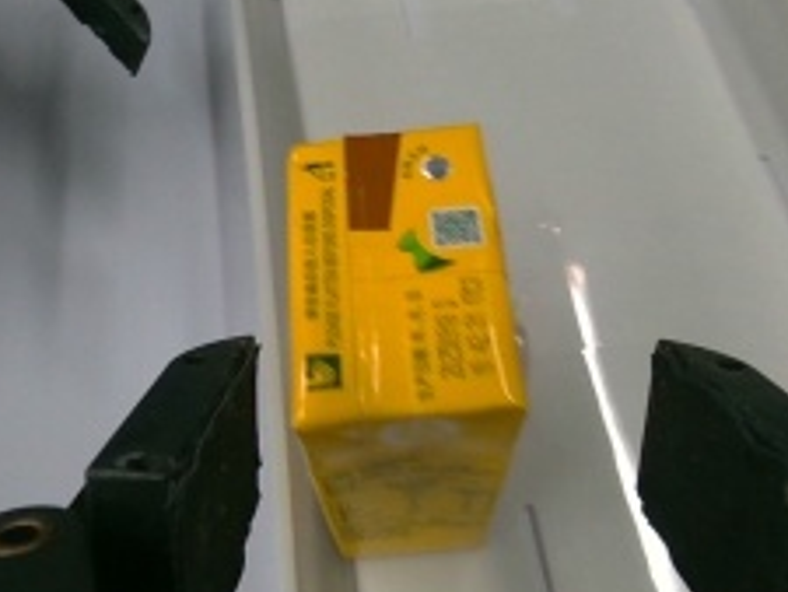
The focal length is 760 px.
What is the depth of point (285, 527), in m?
0.19
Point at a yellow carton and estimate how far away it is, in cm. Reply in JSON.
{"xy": [411, 397], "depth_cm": 12.9}
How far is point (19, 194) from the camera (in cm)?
28.6
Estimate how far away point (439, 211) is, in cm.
14.7
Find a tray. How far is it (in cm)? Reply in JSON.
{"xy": [716, 222], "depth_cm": 26.5}
